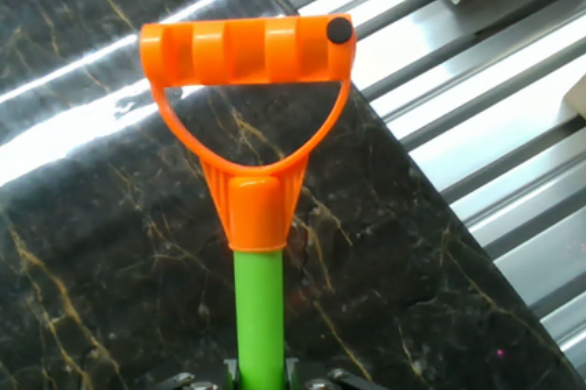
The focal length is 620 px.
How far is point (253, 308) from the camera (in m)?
0.151
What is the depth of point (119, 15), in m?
0.401
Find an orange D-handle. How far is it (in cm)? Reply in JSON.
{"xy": [297, 49], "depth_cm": 14.2}
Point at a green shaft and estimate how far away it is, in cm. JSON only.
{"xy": [257, 266], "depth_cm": 14.9}
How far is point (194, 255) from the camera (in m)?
0.355
